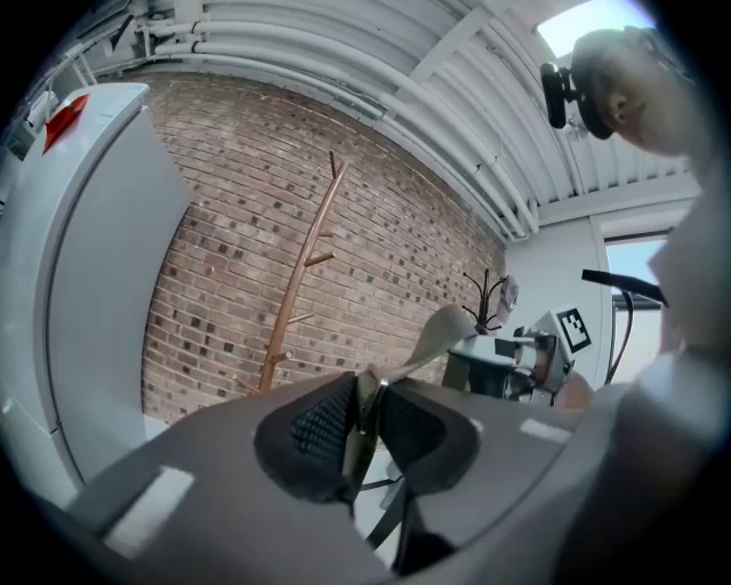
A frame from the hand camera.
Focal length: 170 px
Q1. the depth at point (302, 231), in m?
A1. That's 0.791 m.

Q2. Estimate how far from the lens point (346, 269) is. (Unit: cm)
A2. Around 88.3 cm.

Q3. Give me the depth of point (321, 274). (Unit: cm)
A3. About 82.6 cm from the camera.

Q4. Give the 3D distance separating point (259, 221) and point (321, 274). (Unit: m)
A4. Looks like 0.394 m.

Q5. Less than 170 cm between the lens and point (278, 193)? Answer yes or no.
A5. Yes

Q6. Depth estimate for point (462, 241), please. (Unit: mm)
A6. The camera is 1339 mm from point (462, 241).

